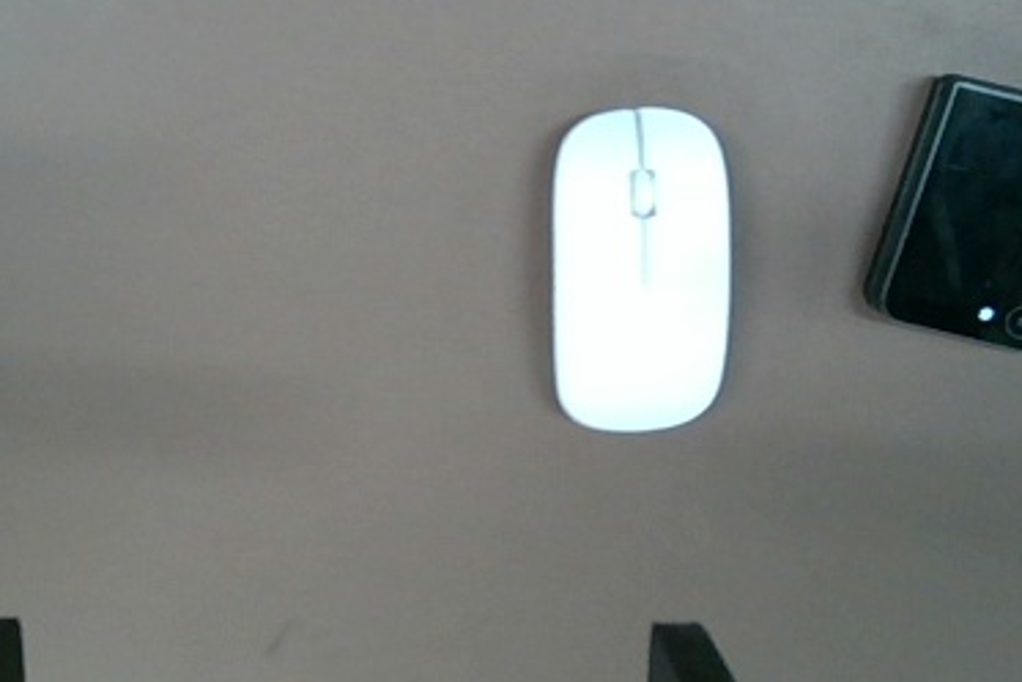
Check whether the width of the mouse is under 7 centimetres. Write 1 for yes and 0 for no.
1
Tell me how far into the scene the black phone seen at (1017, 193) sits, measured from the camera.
Approximately 34.9 centimetres
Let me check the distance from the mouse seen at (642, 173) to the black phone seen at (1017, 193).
Approximately 12.7 centimetres
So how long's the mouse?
Approximately 11.0 centimetres
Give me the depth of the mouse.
Approximately 34.2 centimetres
